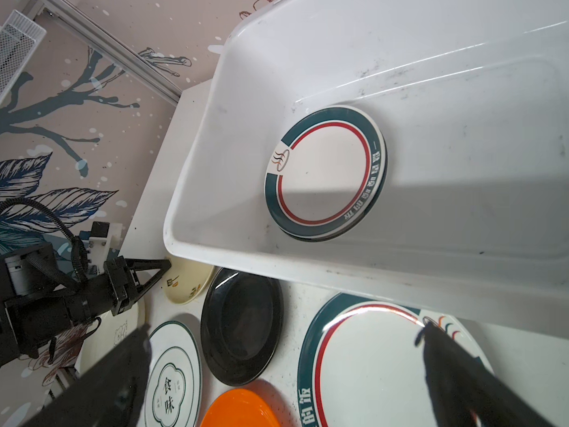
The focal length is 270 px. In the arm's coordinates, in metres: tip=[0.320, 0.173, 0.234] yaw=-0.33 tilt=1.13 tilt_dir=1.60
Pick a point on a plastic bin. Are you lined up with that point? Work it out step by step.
Plastic bin: at (404, 29)
Going straight down, the gripper lands at: (428, 352)
Error right in the image ≈ 0.067 m (as if seen from straight overhead; perspective puts the point's pixel left of the landing spot)
Error up in the image ≈ 0.313 m
Image right, in the arm's axes = (cos(yaw), sin(yaw)) = (cos(-0.33), sin(-0.33)) = (0.946, -0.324)
Image up, in the arm's axes = (-sin(yaw), cos(yaw)) = (0.324, 0.946)
Move = error right × image right + error up × image up = 0.067 × (0.946, -0.324) + 0.313 × (0.324, 0.946) = (0.165, 0.274) m
New position = tip + move = (0.320, 0.173) + (0.165, 0.274) = (0.485, 0.447) m
Length of the move = √(0.165² + 0.274²) = 0.320 m
Lined up (within 0.02 m)? 0.320 ≥ 0.02, so no
